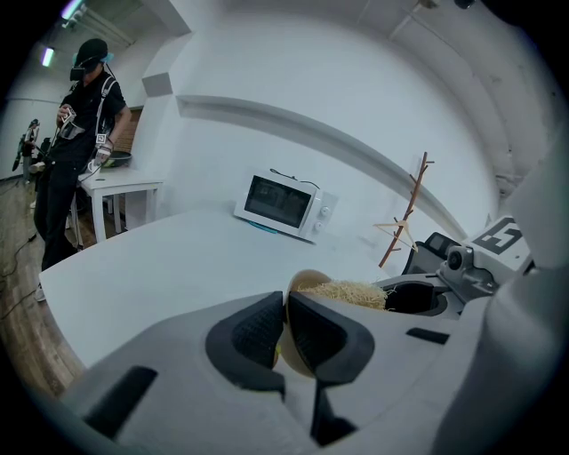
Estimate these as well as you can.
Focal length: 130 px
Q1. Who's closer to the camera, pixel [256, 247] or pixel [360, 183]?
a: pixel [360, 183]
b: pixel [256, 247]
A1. b

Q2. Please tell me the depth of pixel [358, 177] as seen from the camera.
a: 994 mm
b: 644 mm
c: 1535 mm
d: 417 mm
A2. a

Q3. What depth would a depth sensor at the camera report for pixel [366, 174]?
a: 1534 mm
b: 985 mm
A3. b

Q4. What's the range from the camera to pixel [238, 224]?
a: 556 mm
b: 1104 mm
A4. a

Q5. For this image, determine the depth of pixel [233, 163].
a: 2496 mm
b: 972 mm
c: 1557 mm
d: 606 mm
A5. b

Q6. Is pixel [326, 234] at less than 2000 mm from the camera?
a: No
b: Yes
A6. b

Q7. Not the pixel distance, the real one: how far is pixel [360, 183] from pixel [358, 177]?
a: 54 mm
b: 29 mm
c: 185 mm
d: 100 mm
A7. a

